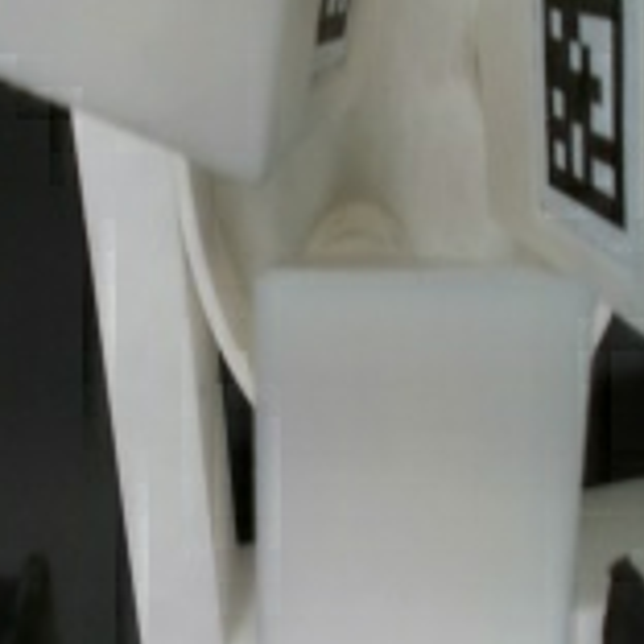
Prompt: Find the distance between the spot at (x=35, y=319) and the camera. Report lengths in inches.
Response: About 6.8 in from the camera.

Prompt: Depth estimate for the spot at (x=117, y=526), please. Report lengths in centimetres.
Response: Somewhere near 18.6 cm.

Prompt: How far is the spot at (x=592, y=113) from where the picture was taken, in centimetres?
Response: The camera is 10.2 cm from the spot at (x=592, y=113).

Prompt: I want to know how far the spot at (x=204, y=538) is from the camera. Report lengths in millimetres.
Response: Its depth is about 154 mm.

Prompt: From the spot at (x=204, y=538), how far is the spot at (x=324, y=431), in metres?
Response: About 0.091 m apart.

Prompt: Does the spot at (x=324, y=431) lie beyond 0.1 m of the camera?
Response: No.

